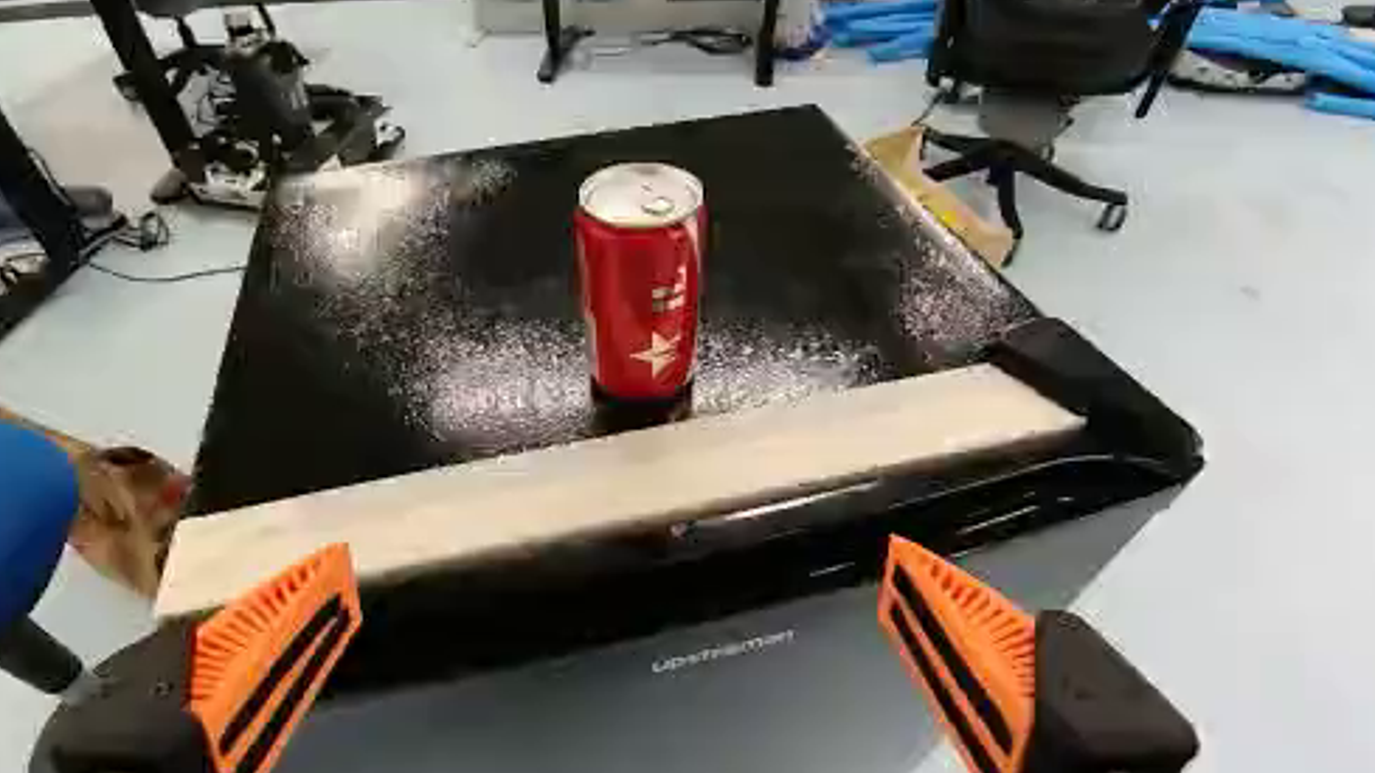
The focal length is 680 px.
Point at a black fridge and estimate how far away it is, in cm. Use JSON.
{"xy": [442, 313], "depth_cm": 40.2}
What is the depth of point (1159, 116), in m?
2.364
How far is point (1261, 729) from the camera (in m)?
0.968
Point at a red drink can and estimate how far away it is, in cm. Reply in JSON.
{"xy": [642, 296], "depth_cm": 30.0}
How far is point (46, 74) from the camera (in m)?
3.142
